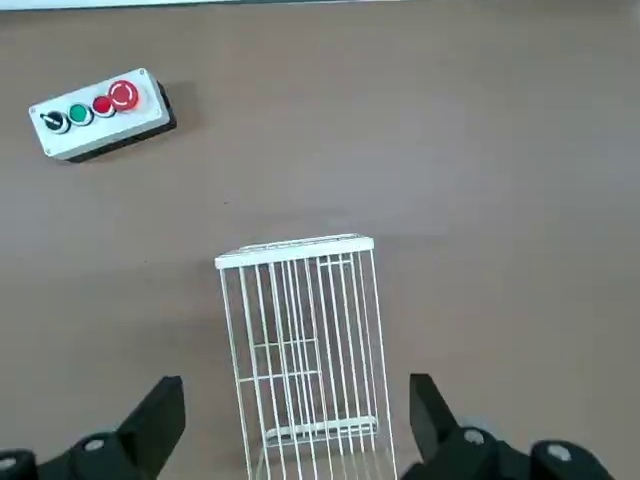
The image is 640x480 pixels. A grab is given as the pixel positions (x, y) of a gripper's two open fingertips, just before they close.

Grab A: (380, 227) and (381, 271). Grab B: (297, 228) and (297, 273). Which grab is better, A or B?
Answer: B

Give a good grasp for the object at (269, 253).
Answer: [[293, 236], [297, 266]]

